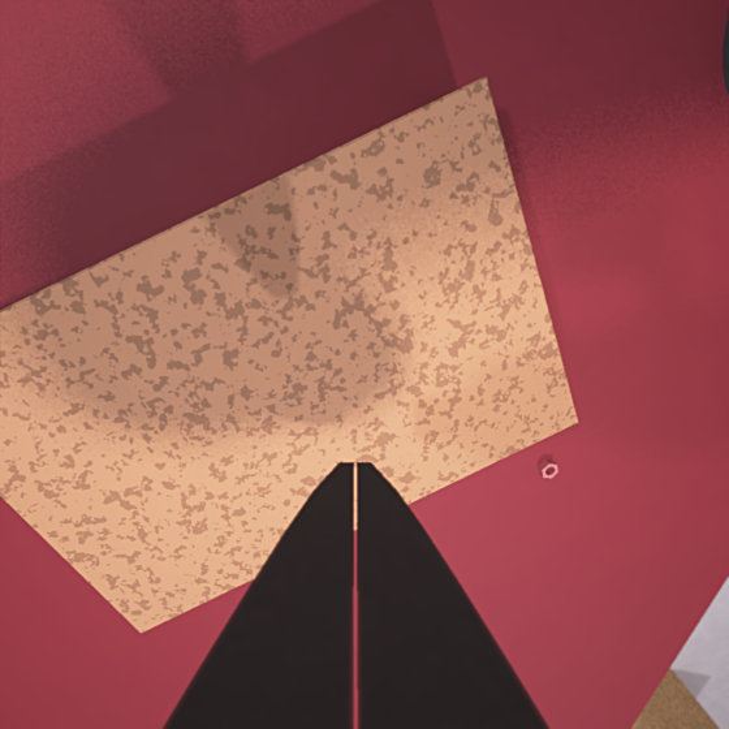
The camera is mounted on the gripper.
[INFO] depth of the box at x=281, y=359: 17.6 centimetres
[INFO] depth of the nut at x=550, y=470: 27.9 centimetres
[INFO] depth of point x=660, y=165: 22.2 centimetres
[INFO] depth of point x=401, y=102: 19.2 centimetres
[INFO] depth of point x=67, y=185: 18.1 centimetres
